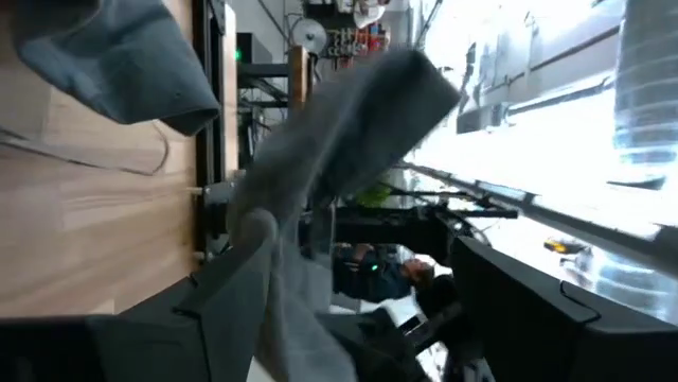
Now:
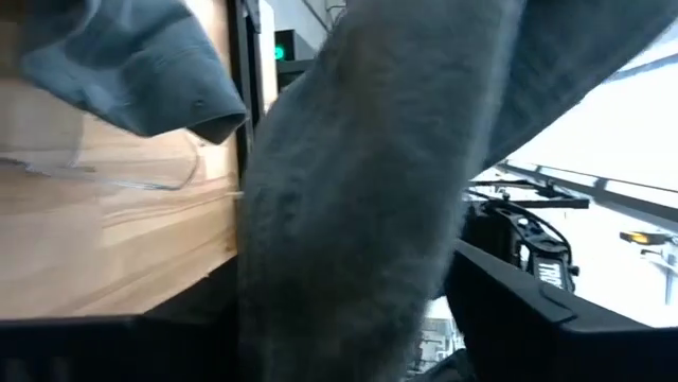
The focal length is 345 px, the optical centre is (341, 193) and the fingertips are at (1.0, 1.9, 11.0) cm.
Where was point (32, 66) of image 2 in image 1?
[30, 52]
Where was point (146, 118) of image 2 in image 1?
[126, 107]
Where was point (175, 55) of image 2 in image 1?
[155, 51]
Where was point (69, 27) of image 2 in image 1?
[73, 20]
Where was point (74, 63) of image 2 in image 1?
[61, 51]
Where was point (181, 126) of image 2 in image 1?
[156, 117]
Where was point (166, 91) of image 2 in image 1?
[146, 83]
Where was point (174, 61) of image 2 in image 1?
[154, 56]
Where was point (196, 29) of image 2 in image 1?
[175, 29]
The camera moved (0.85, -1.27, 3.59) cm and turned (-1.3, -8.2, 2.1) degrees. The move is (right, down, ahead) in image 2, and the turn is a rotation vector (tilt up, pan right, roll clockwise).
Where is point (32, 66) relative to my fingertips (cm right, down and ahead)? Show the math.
Match in image 1: (30, 52)
Lens distortion: small
Corrected for the turn = (30, 52) rotated by (1.3, 8.2, -2.1) degrees = (103, 68)
Shift in x = 103 - 32 = 71 px
Pixels from centre = 103 - 341 = -238 px
Depth = (focal length · move right - pixels from centre · move ahead) / shift = (345 · 0.85 - (-238) · 3.59) / 71 = (293.25 - (-854.42)) / 71 = 1147.67 / 71 = 16.2 cm
Right of the camera ≈ -14.7 cm
Down from the camera ≈ -6.1 cm
From the fingertips = (right, down, depth) - fingertips = (-14.7, -6.1, 16.2) - (1.0, 1.9, 11.0) = (-15.7, -8.0, 5.2) cm
Between the fingers? no
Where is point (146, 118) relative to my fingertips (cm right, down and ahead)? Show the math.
Match in image 1: (126, 107)
Lens distortion: small
Corrected for the turn = (126, 107) rotated by (1.3, 8.2, -2.1) degrees = (186, 112)
Shift in x = 186 - 146 = 40 px
Pixels from centre = 186 - 341 = -155 px
Depth = (focal length · move right - pixels from centre · move ahead) / shift = (345 · 0.85 - (-155) · 3.59) / 40 = (293.25 - (-556.45)) / 40 = 849.7 / 40 = 21.2 cm
Right of the camera = (x - centre x) · depth / focal length = (146 - 341) · 21.2 / 345 = -12.0 cm
Down from the camera = (y - centre y) · depth / focal length = (118 - 193) · 21.2 / 345 = -4.6 cm
From the fingertips = (right, down, depth) - fingertips = (-12.0, -4.6, 21.2) - (1.0, 1.9, 11.0) = (-13.0, -6.5, 10.2) cm
Between the fingers? no
